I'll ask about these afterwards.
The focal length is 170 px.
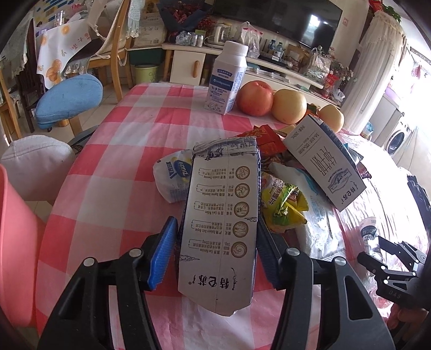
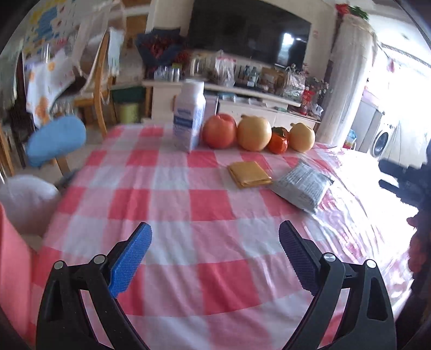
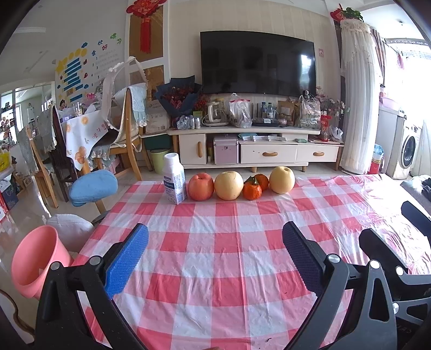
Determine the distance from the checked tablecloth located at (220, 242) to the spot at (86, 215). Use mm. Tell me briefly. I'd say 1333 mm.
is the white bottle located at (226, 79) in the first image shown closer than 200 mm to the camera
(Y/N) N
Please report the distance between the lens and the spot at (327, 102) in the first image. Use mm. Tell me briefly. I'd estimate 1282 mm.
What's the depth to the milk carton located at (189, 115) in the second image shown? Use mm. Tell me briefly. I'd say 274 mm.
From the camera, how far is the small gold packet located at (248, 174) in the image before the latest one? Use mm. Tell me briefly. Depth: 270 mm.
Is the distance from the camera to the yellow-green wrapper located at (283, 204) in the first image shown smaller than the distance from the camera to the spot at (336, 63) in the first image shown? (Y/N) Y
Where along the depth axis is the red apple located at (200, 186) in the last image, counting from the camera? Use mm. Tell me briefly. About 436 mm from the camera.
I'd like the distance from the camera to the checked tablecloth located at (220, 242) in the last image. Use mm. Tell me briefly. It's 322 mm away.
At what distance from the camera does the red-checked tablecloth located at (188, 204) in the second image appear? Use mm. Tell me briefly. Around 216 mm.
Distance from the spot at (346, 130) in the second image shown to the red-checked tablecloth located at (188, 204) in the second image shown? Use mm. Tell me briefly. That's roughly 2011 mm.
